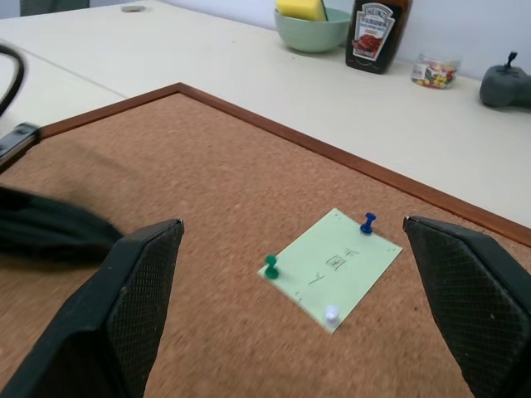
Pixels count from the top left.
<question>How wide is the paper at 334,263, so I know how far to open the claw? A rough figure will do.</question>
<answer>2 inches.</answer>
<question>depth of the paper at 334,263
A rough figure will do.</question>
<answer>7 inches.</answer>
